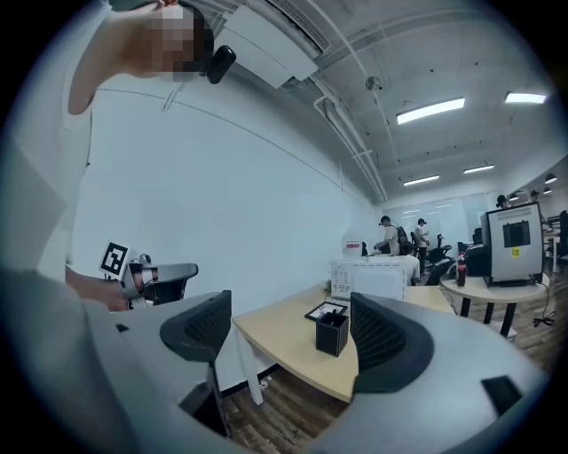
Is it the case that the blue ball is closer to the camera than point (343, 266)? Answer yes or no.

not in view

